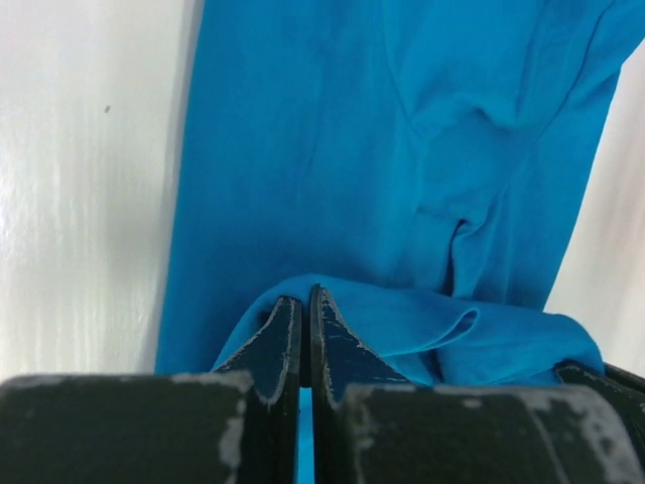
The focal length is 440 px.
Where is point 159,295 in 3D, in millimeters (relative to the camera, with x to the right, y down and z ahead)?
(-62, 20, 164)

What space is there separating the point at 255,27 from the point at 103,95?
2.26 inches

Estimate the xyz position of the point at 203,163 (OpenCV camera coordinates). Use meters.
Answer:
(-0.043, -0.028, 0.158)

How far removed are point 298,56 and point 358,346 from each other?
121 millimetres

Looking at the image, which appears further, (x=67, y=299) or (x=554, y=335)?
(x=554, y=335)

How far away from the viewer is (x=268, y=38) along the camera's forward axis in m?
0.16

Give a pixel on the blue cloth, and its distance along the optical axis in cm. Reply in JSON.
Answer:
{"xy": [383, 150], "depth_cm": 19.3}

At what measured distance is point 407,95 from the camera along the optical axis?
0.19m

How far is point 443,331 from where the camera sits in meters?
0.20

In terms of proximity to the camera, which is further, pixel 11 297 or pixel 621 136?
pixel 621 136

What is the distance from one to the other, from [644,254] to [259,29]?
1.218 feet

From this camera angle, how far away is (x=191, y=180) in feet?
0.52

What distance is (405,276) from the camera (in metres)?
0.22

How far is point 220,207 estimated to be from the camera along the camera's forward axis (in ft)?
0.54

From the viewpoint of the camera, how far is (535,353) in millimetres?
237

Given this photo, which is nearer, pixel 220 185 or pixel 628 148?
pixel 220 185

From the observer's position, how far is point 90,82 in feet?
0.44
